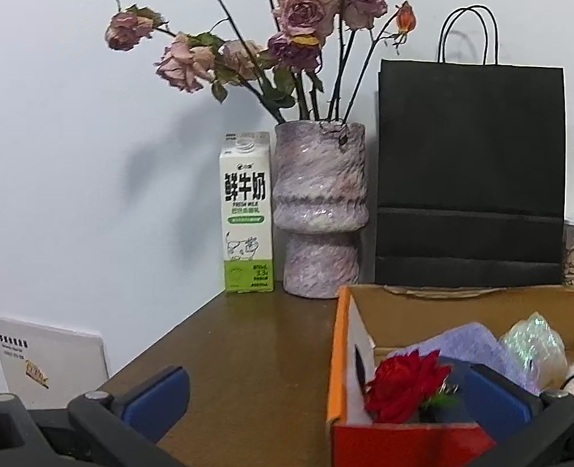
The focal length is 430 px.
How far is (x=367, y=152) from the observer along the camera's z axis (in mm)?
632

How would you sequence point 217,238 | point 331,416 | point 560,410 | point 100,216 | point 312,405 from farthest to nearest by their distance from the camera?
point 100,216, point 217,238, point 312,405, point 331,416, point 560,410

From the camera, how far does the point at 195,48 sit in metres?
0.48

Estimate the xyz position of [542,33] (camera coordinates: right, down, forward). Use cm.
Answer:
(39.7, -33.1, 54.7)

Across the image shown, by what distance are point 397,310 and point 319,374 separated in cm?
9.6

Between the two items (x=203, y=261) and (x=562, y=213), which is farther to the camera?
(x=203, y=261)

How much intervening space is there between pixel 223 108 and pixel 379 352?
1.627ft

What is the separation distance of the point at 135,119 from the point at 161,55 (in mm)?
128

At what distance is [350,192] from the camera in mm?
565

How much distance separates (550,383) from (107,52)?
34.88 inches

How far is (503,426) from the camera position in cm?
10.0

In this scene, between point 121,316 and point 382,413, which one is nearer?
point 382,413

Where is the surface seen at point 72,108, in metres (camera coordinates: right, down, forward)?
(-0.452, -0.264, 0.798)

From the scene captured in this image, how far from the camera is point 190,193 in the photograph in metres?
0.75

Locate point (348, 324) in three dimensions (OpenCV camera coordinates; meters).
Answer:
(0.047, 0.069, 0.322)

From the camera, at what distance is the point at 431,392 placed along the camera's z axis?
22.5 cm

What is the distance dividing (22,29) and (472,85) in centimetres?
98.5

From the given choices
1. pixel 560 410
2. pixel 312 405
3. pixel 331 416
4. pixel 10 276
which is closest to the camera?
pixel 560 410

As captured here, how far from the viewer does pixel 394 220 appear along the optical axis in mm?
550

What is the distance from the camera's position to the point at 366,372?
31.3 centimetres

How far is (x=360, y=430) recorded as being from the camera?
17.4 centimetres

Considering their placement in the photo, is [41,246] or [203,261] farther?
[41,246]

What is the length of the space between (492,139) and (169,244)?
0.57 metres
